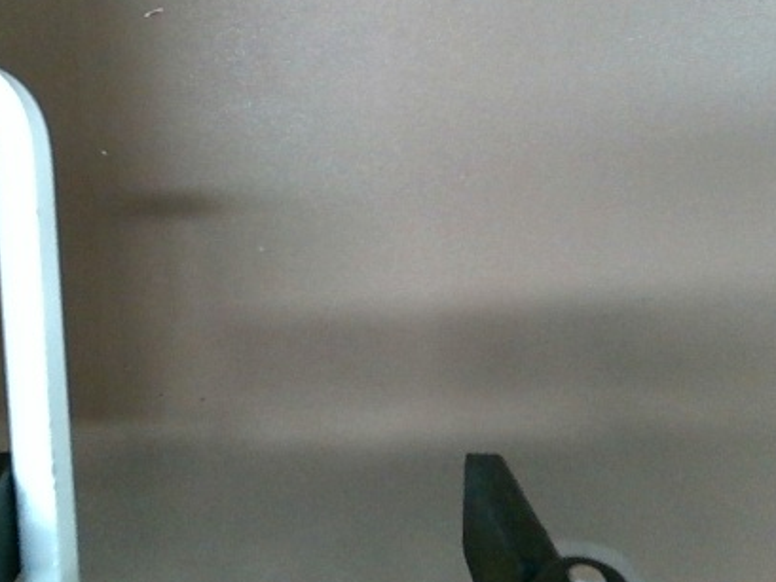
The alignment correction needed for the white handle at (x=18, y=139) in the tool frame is 4 centimeters to the left and 7 centimeters up.
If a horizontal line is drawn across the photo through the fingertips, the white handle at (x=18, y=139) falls above it.
